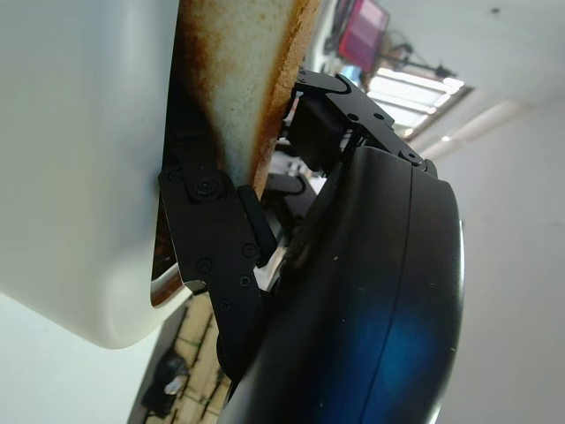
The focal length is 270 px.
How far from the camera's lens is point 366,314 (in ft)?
0.173

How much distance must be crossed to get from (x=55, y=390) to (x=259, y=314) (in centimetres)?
40.2

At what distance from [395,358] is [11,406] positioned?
39.0cm

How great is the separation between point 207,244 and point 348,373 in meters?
0.046

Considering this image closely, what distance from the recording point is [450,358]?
0.054 meters

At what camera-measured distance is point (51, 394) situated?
0.304 m

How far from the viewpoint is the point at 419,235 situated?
63mm

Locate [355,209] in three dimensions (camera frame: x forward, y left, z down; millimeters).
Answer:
(65, -20, 0)

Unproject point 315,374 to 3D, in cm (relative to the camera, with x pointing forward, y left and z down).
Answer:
(5.0, -0.8, 3.1)

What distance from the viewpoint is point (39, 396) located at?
0.286 metres

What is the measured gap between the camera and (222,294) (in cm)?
6.9

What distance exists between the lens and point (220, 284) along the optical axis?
7.0cm

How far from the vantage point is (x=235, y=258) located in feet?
0.241

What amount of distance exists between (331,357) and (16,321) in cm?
30.6

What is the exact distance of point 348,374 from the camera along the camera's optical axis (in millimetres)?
49

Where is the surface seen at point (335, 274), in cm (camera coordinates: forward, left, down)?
(5.7, -1.3, 1.4)

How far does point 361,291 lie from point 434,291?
1.7 centimetres

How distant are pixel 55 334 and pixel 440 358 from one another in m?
0.364
